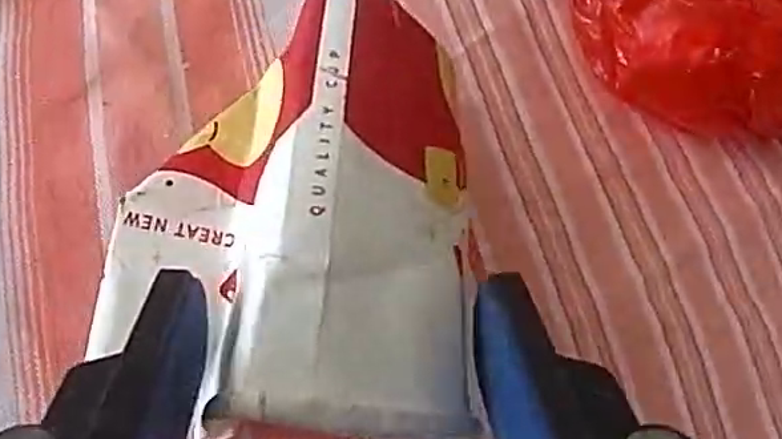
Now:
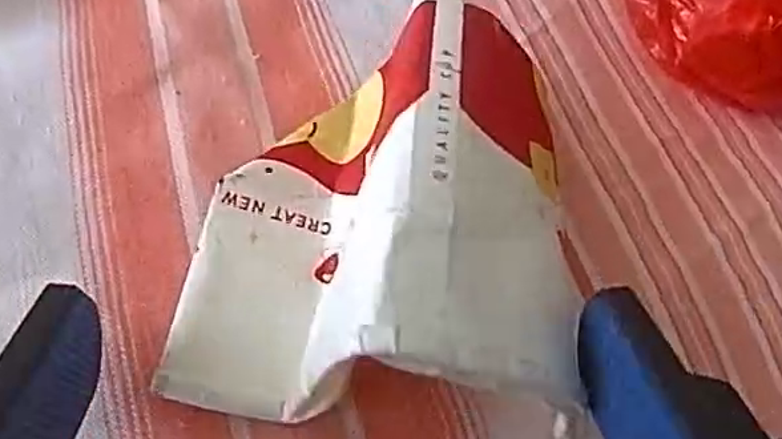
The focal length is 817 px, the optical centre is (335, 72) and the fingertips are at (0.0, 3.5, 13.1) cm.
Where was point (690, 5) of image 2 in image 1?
[631, 32]
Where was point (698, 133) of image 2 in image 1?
[639, 159]
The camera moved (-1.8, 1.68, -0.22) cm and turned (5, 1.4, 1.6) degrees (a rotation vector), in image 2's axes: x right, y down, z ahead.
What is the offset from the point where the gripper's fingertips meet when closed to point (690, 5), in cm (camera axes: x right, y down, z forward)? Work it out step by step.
In image 1: (631, 32)
Lens distortion: significant, but it mostly cancels in the depth
Corrected for the turn = (631, 32) rotated by (-5, -1.4, -1.6) degrees = (608, 95)
Shift in y = 95 - 5 = 90 px
Pixels from centre = 95 - 72 = 23 px
Depth = (focal length × move down - pixels from centre × move ahead) / shift = (817 × 1.68 - 23 × (-0.22)) / 90 = (1372.56 - (-5.06)) / 90 = 1377.62 / 90 = 15.3 cm
Right of the camera ≈ 7.2 cm
Down from the camera ≈ -1.3 cm
Offset = (right, down, depth) - fingertips = (7.2, -1.3, 15.3) - (0.0, 3.5, 13.1) = (7.2, -4.8, 2.2) cm
Would closing now pinch that exact spot? no
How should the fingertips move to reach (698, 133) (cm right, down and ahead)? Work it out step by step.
In image 1: (639, 159)
Lens distortion: significant, but it mostly cancels in the depth
Corrected for the turn = (639, 159) rotated by (-5, -1.4, -1.6) degrees = (623, 223)
Shift in y = 223 - 133 = 90 px
Pixels from centre = 223 - 72 = 151 px
Depth = (focal length × move down - pixels from centre × move ahead) / shift = (817 × 1.68 - 151 × (-0.22)) / 90 = (1372.56 - (-33.22)) / 90 = 1405.78 / 90 = 15.6 cm
Right of the camera ≈ 7.5 cm
Down from the camera ≈ 1.3 cm
Offset = (right, down, depth) - fingertips = (7.5, 1.3, 15.6) - (0.0, 3.5, 13.1) = (7.5, -2.2, 2.5) cm
Would closing now pinch that exact spot? no
